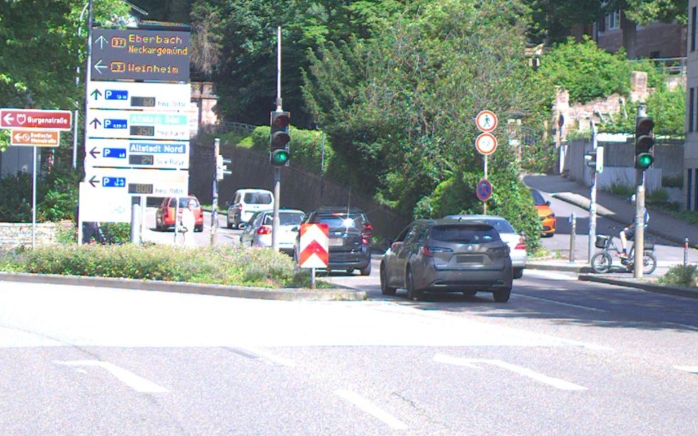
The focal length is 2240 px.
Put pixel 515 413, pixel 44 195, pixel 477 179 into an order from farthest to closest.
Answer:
1. pixel 44 195
2. pixel 477 179
3. pixel 515 413

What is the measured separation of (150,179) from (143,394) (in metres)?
28.7

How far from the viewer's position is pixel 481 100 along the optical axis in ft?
208

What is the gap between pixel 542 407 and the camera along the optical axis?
17.1 meters

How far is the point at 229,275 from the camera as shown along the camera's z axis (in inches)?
1640

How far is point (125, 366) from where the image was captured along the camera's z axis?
20.9 metres

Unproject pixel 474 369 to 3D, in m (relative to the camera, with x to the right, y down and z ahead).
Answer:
(1.15, 1.39, 20.66)

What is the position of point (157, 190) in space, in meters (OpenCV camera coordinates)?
(-3.94, -0.56, 45.97)

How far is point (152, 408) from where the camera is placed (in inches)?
654

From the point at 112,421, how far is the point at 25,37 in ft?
164

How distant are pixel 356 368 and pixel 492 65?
4358 cm

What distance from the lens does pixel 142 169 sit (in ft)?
151

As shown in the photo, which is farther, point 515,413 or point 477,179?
point 477,179

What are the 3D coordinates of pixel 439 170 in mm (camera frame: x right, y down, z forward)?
(2818, -1476, 70319)

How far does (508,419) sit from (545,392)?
8.23ft

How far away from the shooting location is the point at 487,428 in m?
15.3

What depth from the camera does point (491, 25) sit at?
7118 centimetres

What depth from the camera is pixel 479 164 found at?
2491 inches

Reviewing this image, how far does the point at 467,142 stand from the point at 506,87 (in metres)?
2.13

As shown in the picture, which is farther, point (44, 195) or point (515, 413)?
point (44, 195)

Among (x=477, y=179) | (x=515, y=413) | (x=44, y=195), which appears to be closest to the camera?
(x=515, y=413)

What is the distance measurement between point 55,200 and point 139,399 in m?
51.0
